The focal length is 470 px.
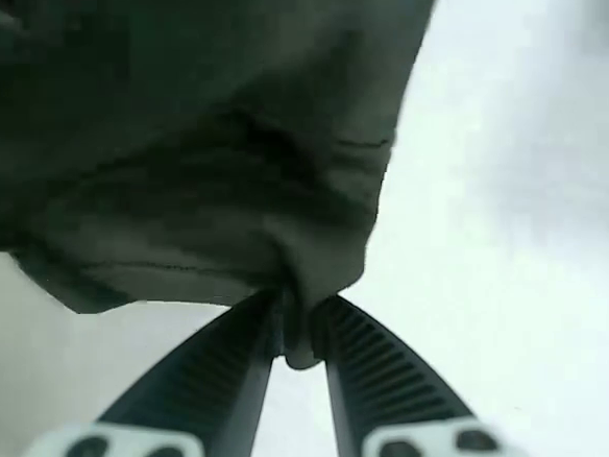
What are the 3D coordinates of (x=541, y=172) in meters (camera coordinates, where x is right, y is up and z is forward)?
(0.072, 0.017, 0.140)

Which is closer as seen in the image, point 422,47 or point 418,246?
point 422,47

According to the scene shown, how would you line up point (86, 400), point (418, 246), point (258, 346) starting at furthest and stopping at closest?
point (86, 400) → point (418, 246) → point (258, 346)

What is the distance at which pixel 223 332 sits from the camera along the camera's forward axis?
0.360 ft

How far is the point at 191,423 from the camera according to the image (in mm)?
82

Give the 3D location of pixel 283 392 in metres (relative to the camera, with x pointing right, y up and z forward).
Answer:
(-0.008, -0.063, 0.180)

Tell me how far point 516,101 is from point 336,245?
0.217ft

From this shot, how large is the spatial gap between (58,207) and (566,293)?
6.66 inches

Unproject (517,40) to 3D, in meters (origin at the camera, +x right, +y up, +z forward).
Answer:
(0.057, 0.050, 0.125)

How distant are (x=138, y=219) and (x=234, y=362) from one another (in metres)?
0.071

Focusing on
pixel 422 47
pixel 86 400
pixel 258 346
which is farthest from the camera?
pixel 86 400

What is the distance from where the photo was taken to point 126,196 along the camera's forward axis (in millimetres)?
150

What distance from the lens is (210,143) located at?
14.3 centimetres

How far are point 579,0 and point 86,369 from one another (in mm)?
199

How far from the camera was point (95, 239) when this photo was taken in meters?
0.154

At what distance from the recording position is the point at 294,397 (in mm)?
180

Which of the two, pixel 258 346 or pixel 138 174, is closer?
pixel 258 346

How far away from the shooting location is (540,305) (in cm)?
15.9

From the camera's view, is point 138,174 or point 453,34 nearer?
point 453,34

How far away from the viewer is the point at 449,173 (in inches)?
5.59

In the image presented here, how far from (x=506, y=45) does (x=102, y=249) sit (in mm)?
135

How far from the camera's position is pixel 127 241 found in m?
0.153

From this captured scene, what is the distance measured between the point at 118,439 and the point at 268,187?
8.5 centimetres
